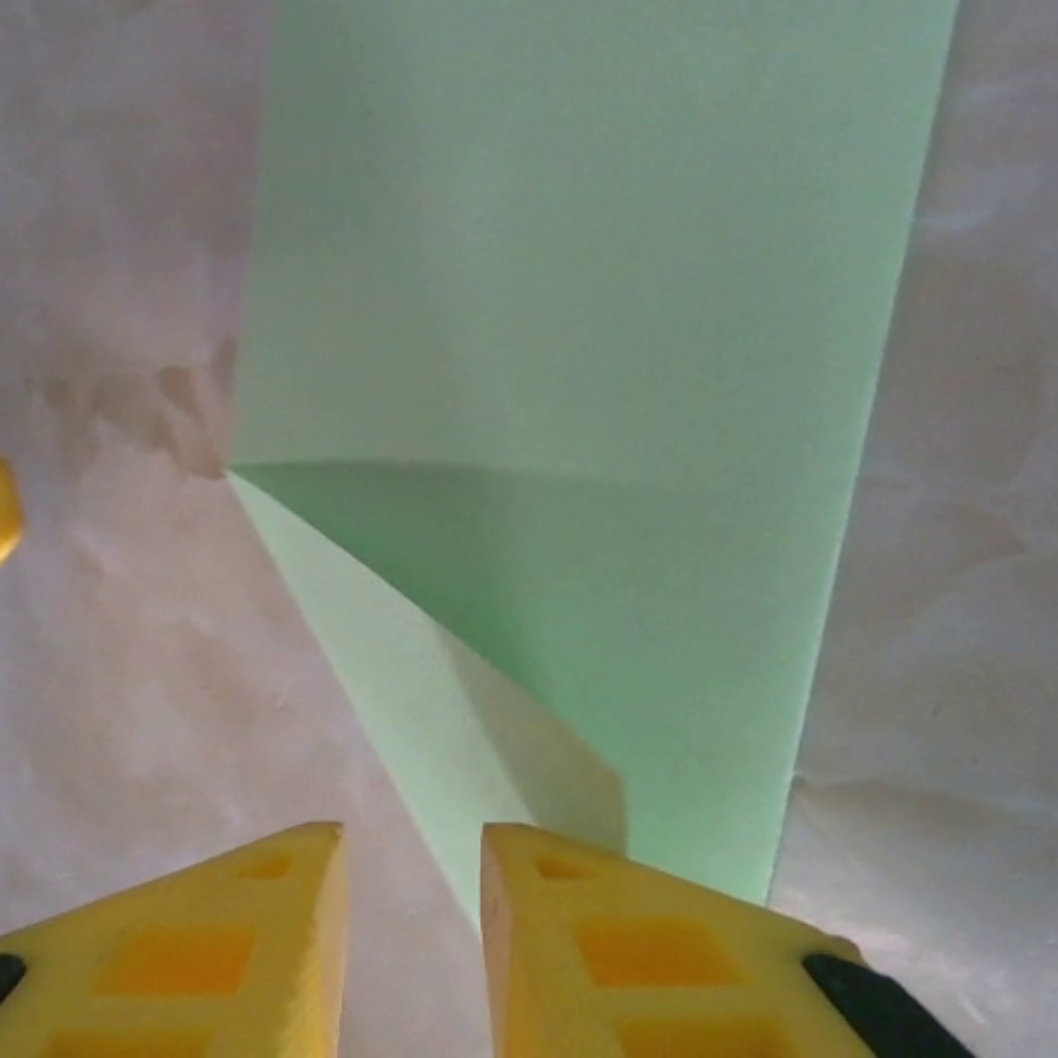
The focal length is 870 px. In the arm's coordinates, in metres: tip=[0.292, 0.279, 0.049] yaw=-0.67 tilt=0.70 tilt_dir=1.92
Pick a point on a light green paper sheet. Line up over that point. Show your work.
Light green paper sheet: at (578, 258)
Where the gripper would land: (569, 761)
Error right in the image ≈ 0.001 m
Error up in the image ≈ 0.070 m
Image right, in the arm's axes = (cos(yaw), sin(yaw)) = (cos(-0.67), sin(-0.67)) = (0.784, -0.621)
Image up, in the arm's axes = (-sin(yaw), cos(yaw)) = (0.621, 0.784)
Move = error right · image right + error up · image up = 0.001 · (0.784, -0.621) + 0.070 · (0.621, 0.784) = (0.044, 0.054) m
New position = tip + move = (0.292, 0.279) + (0.044, 0.054) = (0.336, 0.333) m
Length of the move = √(0.044² + 0.054²) = 0.070 m
Lined up to begin with (within 0.02 m)? 0.070 ≥ 0.02, so no
